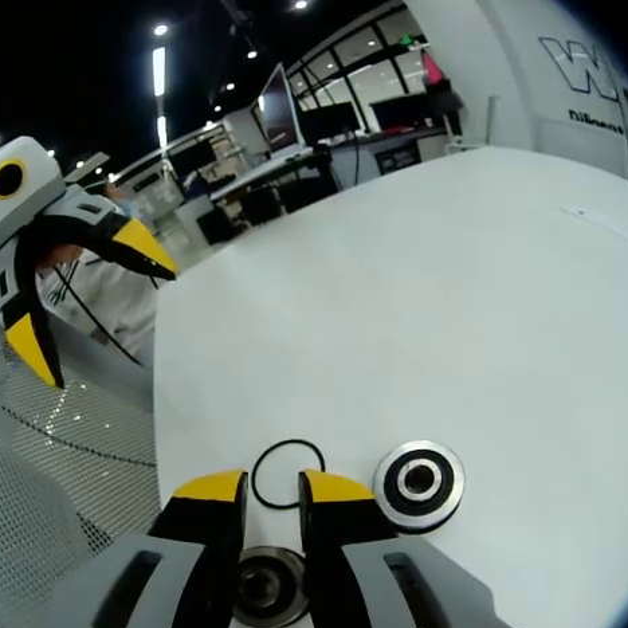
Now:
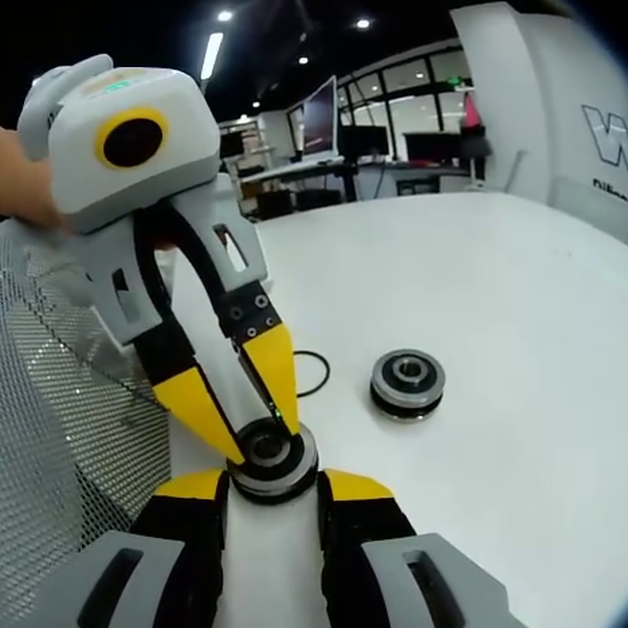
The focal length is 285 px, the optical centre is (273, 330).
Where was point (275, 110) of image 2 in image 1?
[238, 110]
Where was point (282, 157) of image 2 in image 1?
[256, 154]
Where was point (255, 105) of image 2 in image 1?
[217, 109]
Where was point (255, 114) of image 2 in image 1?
[220, 118]
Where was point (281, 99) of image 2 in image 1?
[240, 98]
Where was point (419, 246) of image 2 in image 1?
[416, 241]
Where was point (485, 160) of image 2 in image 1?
[458, 114]
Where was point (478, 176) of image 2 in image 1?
[455, 132]
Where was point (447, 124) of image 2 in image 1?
[411, 85]
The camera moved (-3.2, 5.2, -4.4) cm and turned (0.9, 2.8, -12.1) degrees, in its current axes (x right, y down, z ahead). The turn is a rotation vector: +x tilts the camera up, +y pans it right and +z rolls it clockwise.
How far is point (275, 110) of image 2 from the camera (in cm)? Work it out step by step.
Match in image 1: (238, 110)
Lens distortion: too large to triangulate
Depth by eye ≈ 359.2 cm
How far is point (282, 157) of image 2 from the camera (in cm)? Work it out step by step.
Match in image 1: (256, 154)
Lens distortion: too large to triangulate
Depth by eye ≈ 395.1 cm
